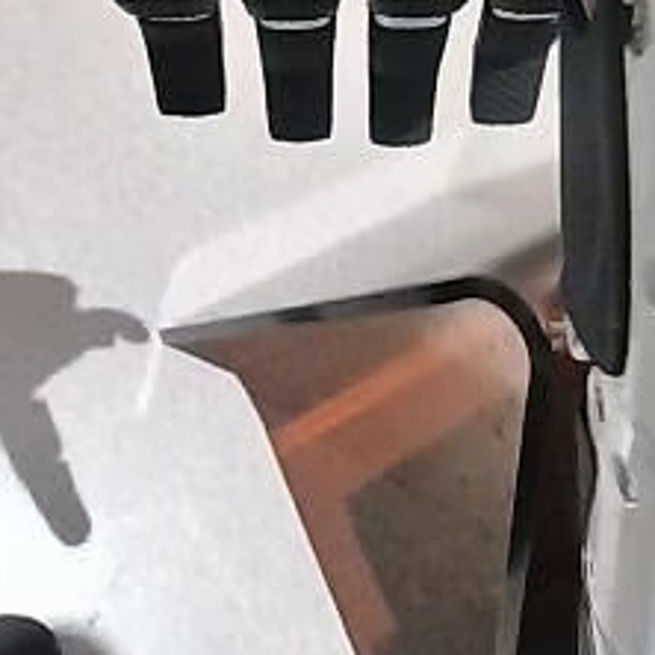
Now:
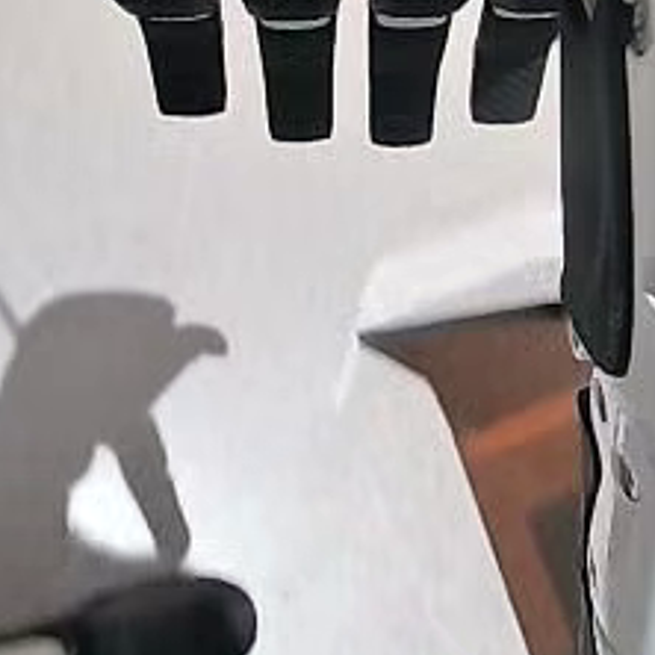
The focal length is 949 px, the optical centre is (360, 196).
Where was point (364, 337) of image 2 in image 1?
[167, 335]
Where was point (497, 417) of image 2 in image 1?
[307, 405]
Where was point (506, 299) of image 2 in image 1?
[319, 289]
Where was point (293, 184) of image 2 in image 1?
[79, 174]
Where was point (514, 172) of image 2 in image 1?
[321, 146]
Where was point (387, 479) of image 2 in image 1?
[196, 483]
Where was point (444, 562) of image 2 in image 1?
[259, 561]
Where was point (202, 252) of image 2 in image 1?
out of view
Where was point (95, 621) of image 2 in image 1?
out of view
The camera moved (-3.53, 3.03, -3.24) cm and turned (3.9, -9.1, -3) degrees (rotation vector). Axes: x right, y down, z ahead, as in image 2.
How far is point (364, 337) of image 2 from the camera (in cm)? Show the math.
Match in image 1: (167, 335)
Lens distortion: small
Without the rotation = (167, 335) rotated by (-3.9, 9.1, 3) degrees = (310, 392)
Disparity in y = 392 − 337 = 55 px
Pixels from centre = 392 − 196 = 196 px
Depth = (focal length × move down − pixels from centre × move ahead) ÷ disparity = (949 × 3.03 − 196 × (-3.24)) ÷ 55 = (2875.47 − (-635.04)) ÷ 55 = 3510.51 ÷ 55 = 63.8 cm
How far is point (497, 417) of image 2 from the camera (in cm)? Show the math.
Match in image 1: (307, 405)
Lens distortion: small
Without the rotation = (307, 405) rotated by (-3.9, 9.1, 3) degrees = (446, 476)
Disparity in y = 476 − 417 = 59 px
Pixels from centre = 476 − 196 = 280 px
Depth = (focal length × move down − pixels from centre × move ahead) ÷ disparity = (949 × 3.03 − 280 × (-3.24)) ÷ 59 = (2875.47 − (-907.2)) ÷ 59 = 3782.67 ÷ 59 = 64.1 cm
